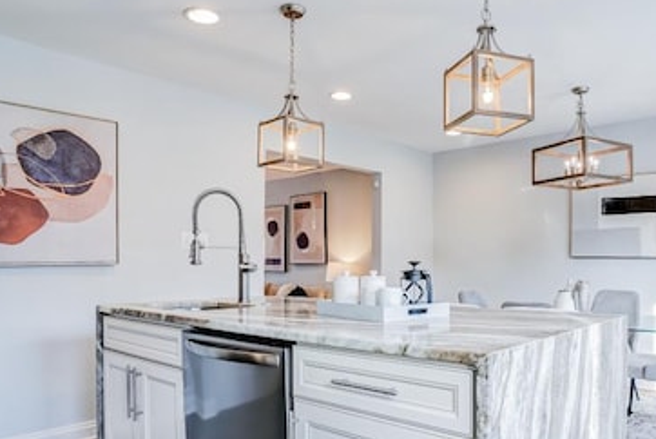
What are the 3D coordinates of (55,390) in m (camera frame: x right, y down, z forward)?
(-1.66, 1.07, 3.53)

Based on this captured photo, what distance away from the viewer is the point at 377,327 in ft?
5.66

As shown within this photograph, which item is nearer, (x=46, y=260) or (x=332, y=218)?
(x=46, y=260)

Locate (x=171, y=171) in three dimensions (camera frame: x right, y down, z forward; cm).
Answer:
(-109, -33, 412)

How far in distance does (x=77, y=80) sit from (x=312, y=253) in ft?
13.7

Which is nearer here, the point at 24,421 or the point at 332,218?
the point at 24,421

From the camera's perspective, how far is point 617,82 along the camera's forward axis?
3837mm

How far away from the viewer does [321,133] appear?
310 centimetres

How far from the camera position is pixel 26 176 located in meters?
3.46

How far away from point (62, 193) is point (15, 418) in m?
1.36

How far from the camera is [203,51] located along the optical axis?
3591 mm

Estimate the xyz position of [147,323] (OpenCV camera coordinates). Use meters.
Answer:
(-0.73, 0.44, 2.34)

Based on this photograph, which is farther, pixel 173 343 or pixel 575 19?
pixel 575 19

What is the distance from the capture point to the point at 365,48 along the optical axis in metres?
3.41

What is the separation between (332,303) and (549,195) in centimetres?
400

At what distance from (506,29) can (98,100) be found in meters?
2.61

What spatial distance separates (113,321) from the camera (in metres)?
2.62

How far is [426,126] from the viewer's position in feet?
17.3

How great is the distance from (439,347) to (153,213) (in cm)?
312

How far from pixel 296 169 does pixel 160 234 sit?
4.71ft

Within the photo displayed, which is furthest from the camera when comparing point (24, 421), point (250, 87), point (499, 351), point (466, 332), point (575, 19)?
point (250, 87)

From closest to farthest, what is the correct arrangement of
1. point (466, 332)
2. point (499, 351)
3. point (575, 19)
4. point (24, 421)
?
point (499, 351) → point (466, 332) → point (575, 19) → point (24, 421)

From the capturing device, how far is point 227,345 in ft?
6.21
